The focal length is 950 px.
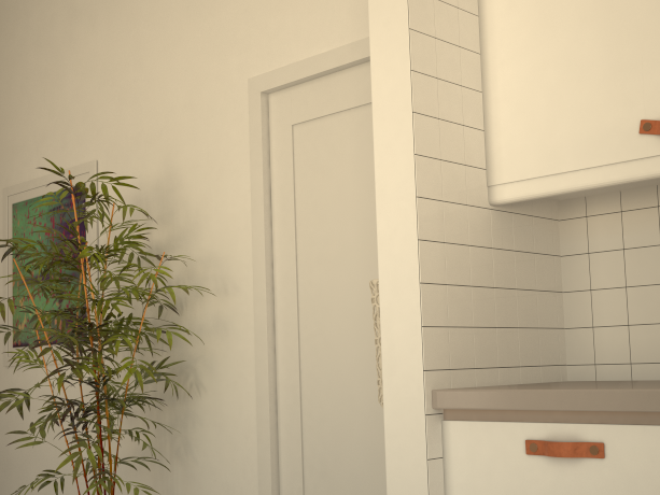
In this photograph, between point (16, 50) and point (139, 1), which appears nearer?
point (139, 1)

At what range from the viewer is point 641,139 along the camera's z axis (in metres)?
2.08

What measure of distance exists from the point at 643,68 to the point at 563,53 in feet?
0.66

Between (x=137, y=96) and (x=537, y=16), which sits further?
(x=137, y=96)

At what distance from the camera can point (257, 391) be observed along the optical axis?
3.32m

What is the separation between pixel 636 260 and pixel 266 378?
4.55ft

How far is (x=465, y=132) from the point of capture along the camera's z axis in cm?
230

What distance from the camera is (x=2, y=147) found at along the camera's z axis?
4.73 metres

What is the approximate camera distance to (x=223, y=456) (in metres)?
3.44

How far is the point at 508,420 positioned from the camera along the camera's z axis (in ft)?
6.58

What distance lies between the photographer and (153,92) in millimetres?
3878

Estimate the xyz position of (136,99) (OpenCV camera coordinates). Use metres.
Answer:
(-0.81, -0.61, 3.96)

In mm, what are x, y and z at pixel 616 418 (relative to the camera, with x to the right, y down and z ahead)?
(549, 328, 1845)

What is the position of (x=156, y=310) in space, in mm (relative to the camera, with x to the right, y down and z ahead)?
(-690, 251, 3771)

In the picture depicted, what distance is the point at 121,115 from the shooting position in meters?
4.03

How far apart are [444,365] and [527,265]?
44cm

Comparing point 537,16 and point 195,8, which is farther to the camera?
point 195,8

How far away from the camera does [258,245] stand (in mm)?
3370

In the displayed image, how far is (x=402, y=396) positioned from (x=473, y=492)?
0.84 feet

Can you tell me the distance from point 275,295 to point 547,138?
4.52 feet

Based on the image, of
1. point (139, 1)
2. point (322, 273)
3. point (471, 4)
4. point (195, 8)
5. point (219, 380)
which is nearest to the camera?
point (471, 4)

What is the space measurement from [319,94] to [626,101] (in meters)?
1.36

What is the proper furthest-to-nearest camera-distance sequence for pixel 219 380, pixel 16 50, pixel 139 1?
pixel 16 50 → pixel 139 1 → pixel 219 380
